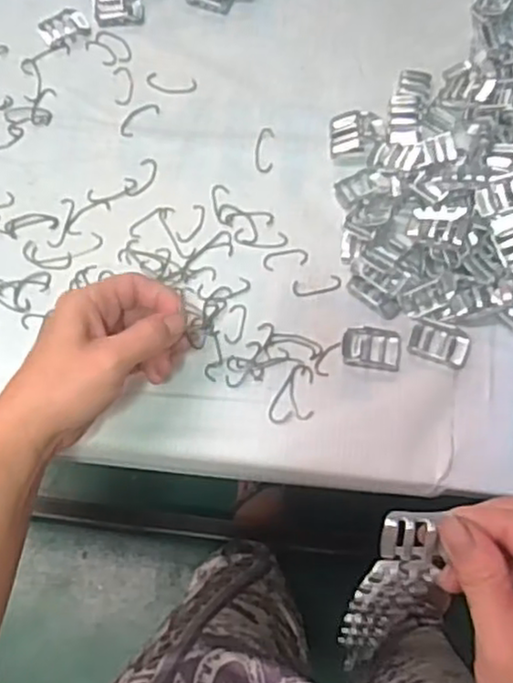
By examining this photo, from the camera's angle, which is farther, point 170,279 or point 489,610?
point 170,279

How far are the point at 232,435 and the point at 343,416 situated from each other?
0.072 meters

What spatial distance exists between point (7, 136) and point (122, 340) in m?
0.256

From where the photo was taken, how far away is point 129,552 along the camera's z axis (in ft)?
3.910

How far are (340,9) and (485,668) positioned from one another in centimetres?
49.8

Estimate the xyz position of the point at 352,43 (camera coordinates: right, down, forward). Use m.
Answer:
(0.077, -0.240, 0.558)

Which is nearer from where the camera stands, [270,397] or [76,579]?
[270,397]

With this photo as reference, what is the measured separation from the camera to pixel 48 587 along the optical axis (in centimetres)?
117.1

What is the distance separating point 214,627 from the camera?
54.8 cm

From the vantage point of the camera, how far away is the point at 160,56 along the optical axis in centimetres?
55.8

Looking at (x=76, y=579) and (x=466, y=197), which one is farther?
(x=76, y=579)

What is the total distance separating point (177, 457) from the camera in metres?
0.449

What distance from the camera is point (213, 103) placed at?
0.539 m

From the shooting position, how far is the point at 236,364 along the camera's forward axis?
46.1 centimetres

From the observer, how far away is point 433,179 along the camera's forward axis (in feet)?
1.594

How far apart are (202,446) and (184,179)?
0.199 meters

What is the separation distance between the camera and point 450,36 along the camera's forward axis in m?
0.555

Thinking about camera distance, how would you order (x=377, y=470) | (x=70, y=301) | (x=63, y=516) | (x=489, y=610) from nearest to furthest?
(x=489, y=610), (x=70, y=301), (x=377, y=470), (x=63, y=516)

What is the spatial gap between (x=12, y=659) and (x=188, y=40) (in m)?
1.010

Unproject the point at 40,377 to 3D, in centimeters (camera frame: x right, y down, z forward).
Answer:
(-11.2, 1.8, 36.2)

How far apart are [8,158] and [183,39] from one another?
0.171m

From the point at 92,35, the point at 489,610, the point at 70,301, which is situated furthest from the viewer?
the point at 92,35

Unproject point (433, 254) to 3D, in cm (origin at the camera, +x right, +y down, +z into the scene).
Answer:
(11.8, -5.8, 46.7)
